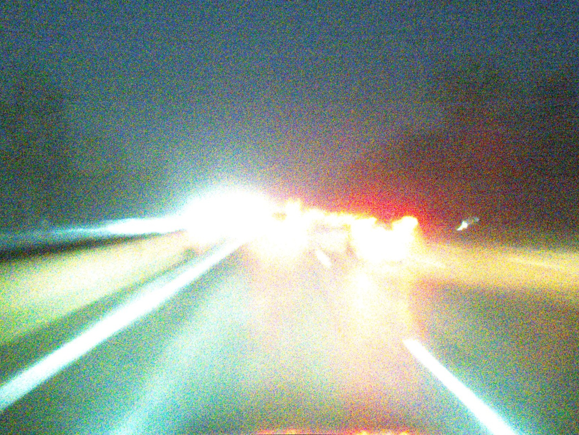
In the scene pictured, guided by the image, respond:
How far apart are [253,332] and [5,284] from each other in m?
3.15

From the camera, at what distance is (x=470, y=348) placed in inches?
271

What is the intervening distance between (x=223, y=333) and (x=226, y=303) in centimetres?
243

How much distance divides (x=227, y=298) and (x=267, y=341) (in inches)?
145

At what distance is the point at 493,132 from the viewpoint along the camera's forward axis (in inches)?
2960

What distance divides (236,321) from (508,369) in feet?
13.0

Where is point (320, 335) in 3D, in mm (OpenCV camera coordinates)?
(402, 1452, 7527)

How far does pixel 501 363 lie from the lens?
6133mm

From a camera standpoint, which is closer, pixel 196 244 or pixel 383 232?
pixel 383 232

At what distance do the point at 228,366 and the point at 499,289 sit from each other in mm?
8160

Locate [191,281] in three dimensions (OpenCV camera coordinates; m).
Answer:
(-2.27, 1.42, 13.55)

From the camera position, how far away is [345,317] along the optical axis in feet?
29.2

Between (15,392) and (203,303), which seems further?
(203,303)

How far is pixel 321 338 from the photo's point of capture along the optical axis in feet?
24.3

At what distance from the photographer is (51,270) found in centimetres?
885

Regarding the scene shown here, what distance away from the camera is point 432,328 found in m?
7.89

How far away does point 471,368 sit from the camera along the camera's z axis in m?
5.97

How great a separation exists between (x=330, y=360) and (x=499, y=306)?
505 centimetres

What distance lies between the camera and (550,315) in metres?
9.15

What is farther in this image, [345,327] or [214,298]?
[214,298]

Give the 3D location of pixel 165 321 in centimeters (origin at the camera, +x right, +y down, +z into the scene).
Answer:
(-179, 143, 846)

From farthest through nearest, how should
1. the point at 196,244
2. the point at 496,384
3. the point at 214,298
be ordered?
1. the point at 196,244
2. the point at 214,298
3. the point at 496,384

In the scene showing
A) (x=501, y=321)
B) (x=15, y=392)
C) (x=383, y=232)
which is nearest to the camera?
(x=15, y=392)
